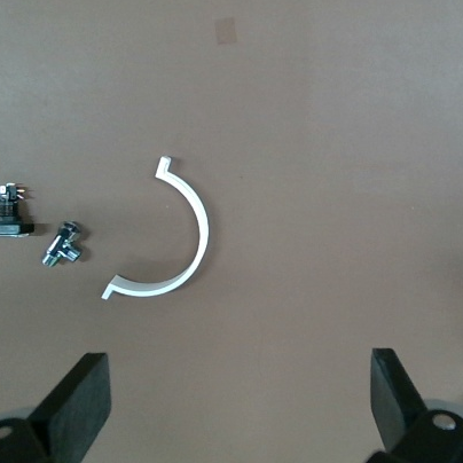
How far ahead of the fingertips is the white curved strip located at (x=131, y=288), measured along the gripper's pointing direction? (Unit: centimetres)
Answer:
39 centimeters or so.
Left or right of the gripper: the white curved strip located at (x=131, y=288)?
Answer:
The white curved strip located at (x=131, y=288)? left.
